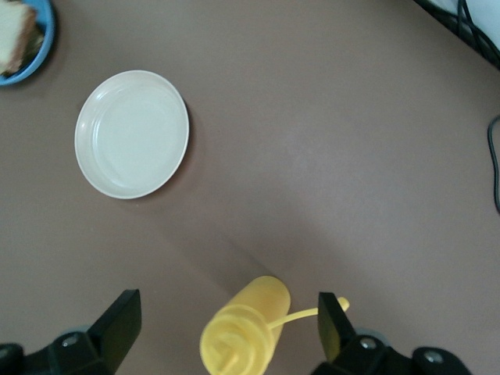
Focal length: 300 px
[request] Exercise: find the lateral displacement from the fingertips to the bottle @ [243, 332]. Tell me briefly.
[reply] 0.004 meters right, more or less.
[request] what's the forward distance to the bottle @ [243, 332] from the fingertips along the gripper's pointing direction
Tell me briefly.
[reply] Approximately 0.083 meters.
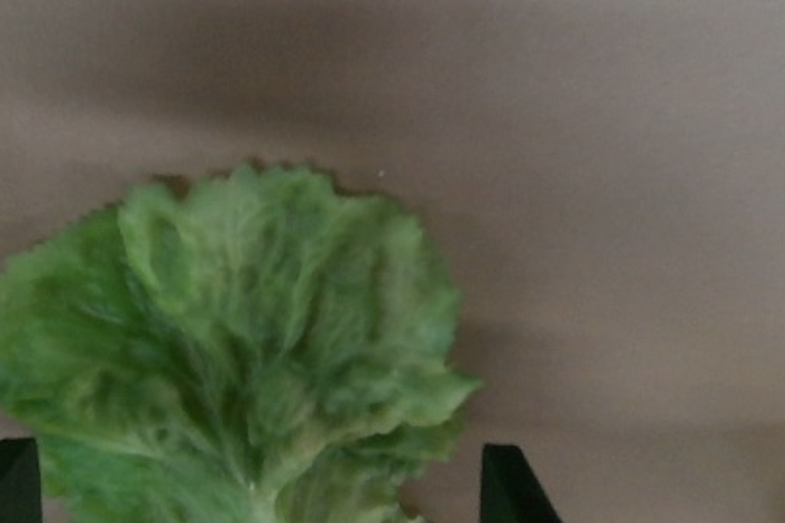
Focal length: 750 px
[request] Exercise: find the lateral displacement from the fingertips to the lettuce leaf. Tell me briefly.
[reply] 0.008 meters left, more or less.
[request] what's the forward distance to the lettuce leaf from the fingertips along the gripper's pointing direction
Tell me briefly.
[reply] Approximately 0.015 meters.
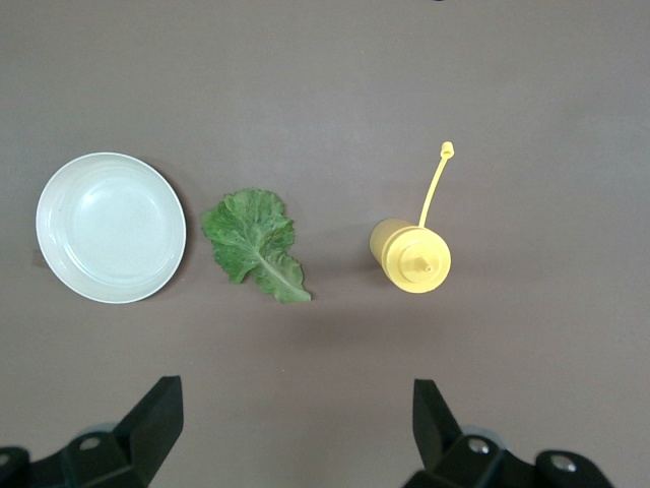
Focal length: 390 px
[request] Exercise: find the lateral displacement from the fingertips to the leaf @ [255, 245]. Tell me briefly.
[reply] 0.080 meters left, more or less.
[request] what's the forward distance to the leaf @ [255, 245] from the fingertips along the gripper's pointing direction
Tell me briefly.
[reply] Approximately 0.357 meters.
